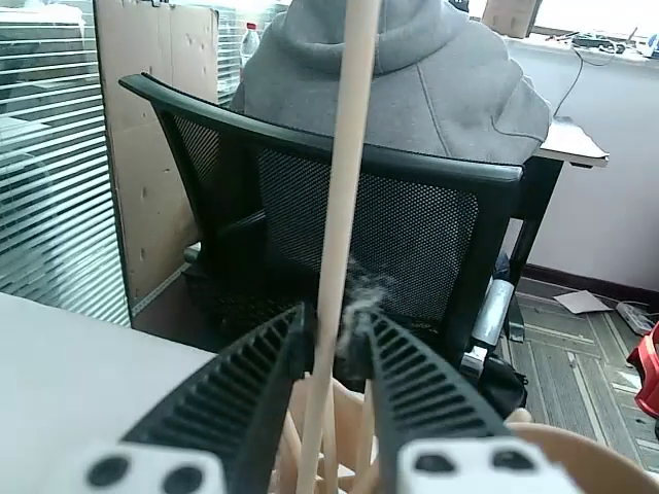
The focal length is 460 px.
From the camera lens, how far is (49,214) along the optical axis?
915 mm

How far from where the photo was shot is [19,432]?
332mm

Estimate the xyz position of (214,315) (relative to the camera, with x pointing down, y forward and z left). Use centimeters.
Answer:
(11.5, 78.6, 21.1)

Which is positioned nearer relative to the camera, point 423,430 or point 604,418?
point 423,430

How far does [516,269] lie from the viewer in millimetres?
1836

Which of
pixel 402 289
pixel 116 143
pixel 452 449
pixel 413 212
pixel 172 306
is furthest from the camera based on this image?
pixel 172 306

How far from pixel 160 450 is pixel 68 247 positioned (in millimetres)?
1047

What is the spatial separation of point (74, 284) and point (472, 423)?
1.101 meters

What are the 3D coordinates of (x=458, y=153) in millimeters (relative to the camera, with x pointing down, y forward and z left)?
(-128, 634, -163)

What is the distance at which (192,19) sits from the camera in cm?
114.9

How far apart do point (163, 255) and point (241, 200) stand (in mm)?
662

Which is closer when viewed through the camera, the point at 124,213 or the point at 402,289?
the point at 402,289

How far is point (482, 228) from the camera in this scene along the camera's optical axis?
481 millimetres

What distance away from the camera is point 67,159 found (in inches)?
36.41

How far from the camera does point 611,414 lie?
4.735 feet

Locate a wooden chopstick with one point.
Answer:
(350, 154)

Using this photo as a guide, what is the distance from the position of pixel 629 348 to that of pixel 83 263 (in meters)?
1.857

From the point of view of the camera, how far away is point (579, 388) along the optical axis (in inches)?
60.32
